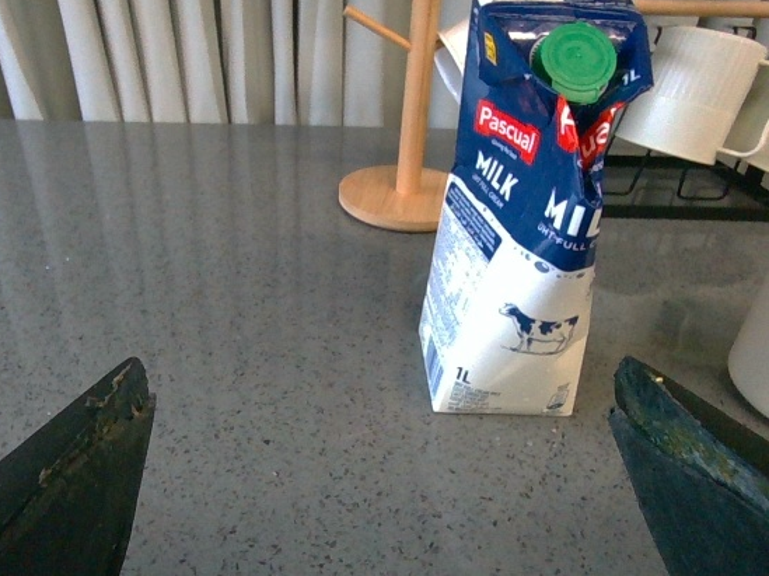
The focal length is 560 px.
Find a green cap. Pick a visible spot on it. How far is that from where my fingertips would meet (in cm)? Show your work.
Where the fingertips would meet: at (370, 366), depth ≈ 10.2 cm
Green cap: at (574, 58), depth ≈ 21.8 cm
Ahead = object depth - fingertip depth = 21.8 - 10.2 = 11.6 cm
Right of the fingertips ≈ 9.1 cm
Down from the fingertips ≈ -9.6 cm
Distance = sqrt(ahead^2 + right^2 + down^2) = sqrt(11.6^2 + 9.1^2 + (-9.6)^2) = 17.6 cm
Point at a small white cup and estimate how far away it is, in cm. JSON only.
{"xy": [450, 58], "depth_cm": 45.3}
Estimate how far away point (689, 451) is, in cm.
8.0
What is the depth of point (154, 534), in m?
0.233
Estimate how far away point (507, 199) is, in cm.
25.0
